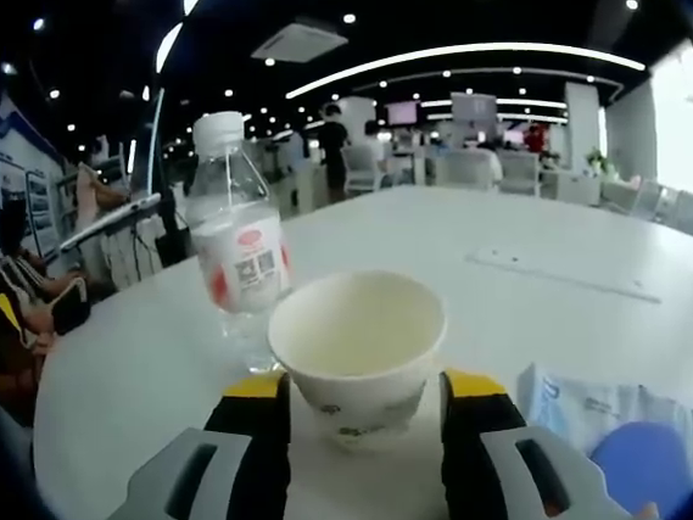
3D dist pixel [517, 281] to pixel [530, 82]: 6.0 m.
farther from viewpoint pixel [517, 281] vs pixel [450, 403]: Pixel [517, 281].
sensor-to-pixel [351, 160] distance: 2.8 m.
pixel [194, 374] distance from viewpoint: 0.2 m.
